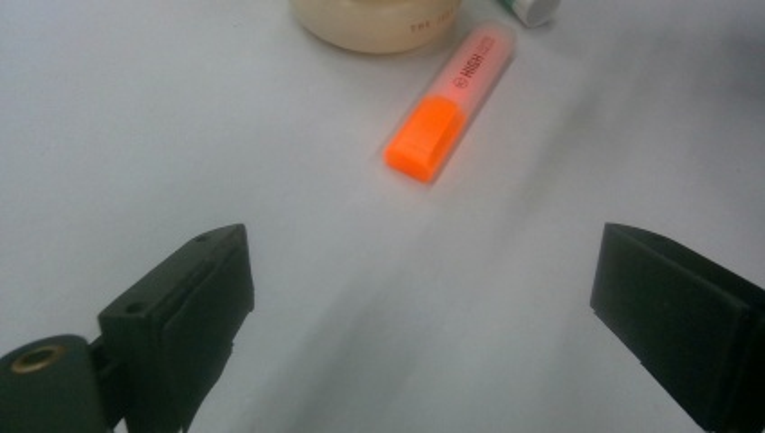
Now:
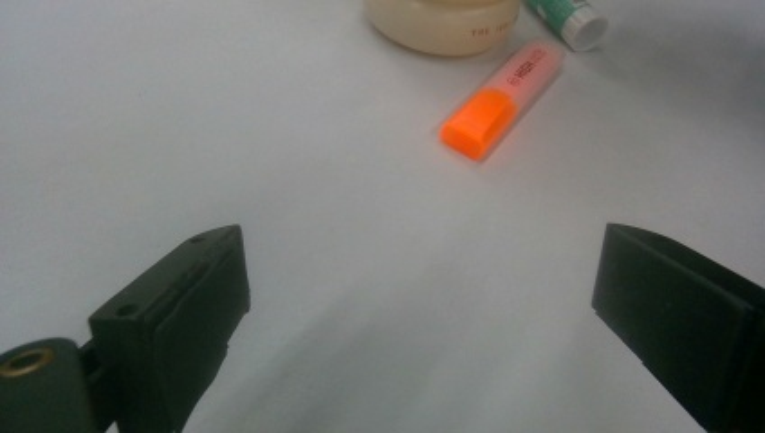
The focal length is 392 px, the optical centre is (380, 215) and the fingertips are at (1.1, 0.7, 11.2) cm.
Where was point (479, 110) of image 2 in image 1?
[423, 126]
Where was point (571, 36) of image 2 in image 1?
[522, 11]
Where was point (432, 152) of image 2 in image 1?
[378, 179]
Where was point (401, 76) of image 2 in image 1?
[339, 86]
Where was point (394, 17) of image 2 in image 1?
[324, 15]
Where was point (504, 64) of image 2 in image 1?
[450, 58]
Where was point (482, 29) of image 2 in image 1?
[422, 23]
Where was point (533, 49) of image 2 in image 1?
[481, 37]
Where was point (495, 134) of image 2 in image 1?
[444, 150]
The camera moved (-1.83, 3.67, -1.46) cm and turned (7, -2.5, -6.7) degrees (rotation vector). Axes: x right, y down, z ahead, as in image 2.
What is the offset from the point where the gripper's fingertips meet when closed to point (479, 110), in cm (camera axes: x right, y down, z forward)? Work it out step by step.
Same point in image 1: (423, 126)
Lens distortion: small
Corrected for the turn = (423, 126) rotated by (-7, 2.5, 6.7) degrees = (447, 181)
Shift in y = 181 - 110 = 71 px
Pixels from centre = 181 - 215 = -34 px
Depth = (focal length * move down - pixels from centre * move ahead) / shift = (392 * 3.67 - (-34) * (-1.46)) / 71 = (1438.64 - 49.64) / 71 = 1389 / 71 = 19.6 cm
Right of the camera = (x - centre x) * depth / focal length = (479 - 380) * 19.6 / 392 = 5.0 cm
Down from the camera = (y - centre y) * depth / focal length = (110 - 215) * 19.6 / 392 = -5.2 cm
From the fingertips = (right, down, depth) - fingertips = (5.0, -5.2, 19.6) - (1.1, 0.7, 11.2) = (3.9, -5.9, 8.4) cm
Would the fingertips close on that exact spot? no
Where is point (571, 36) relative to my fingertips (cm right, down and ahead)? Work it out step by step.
Same point in image 1: (522, 11)
Lens distortion: small
Corrected for the turn = (522, 11) rotated by (-7, 2.5, 6.7) degrees = (553, 83)
Shift in y = 83 - 36 = 47 px
Pixels from centre = 83 - 215 = -132 px
Depth = (focal length * move down - pixels from centre * move ahead) / shift = (392 * 3.67 - (-132) * (-1.46)) / 47 = (1438.64 - 192.72) / 47 = 1245.92 / 47 = 26.5 cm
Right of the camera ~ 13.1 cm
Down from the camera ~ -12.3 cm
From the fingertips = (right, down, depth) - fingertips = (13.1, -12.3, 26.5) - (1.1, 0.7, 11.2) = (12.0, -13.0, 15.3) cm
Would the fingertips close on that exact spot? no
